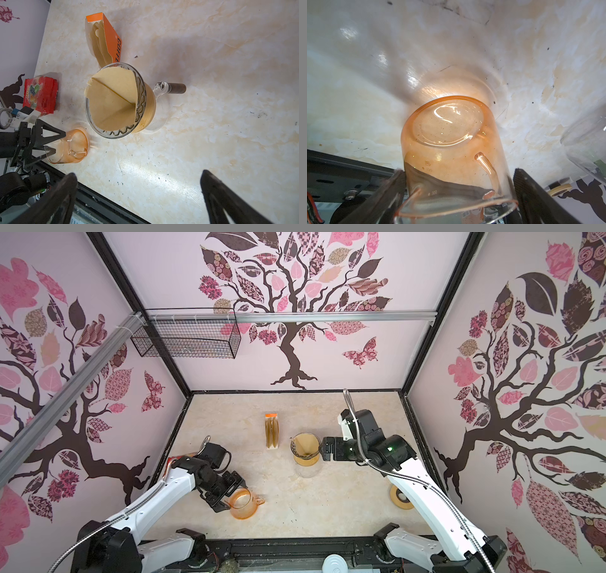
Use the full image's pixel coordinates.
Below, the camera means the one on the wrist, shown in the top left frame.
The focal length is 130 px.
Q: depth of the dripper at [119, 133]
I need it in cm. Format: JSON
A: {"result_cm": 17.5}
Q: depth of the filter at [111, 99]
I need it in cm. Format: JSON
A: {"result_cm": 22.0}
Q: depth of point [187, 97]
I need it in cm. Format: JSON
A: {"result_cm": 32.8}
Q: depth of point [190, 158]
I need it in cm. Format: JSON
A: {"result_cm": 31.5}
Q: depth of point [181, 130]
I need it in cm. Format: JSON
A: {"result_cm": 32.6}
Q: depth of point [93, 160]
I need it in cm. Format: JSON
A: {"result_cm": 40.2}
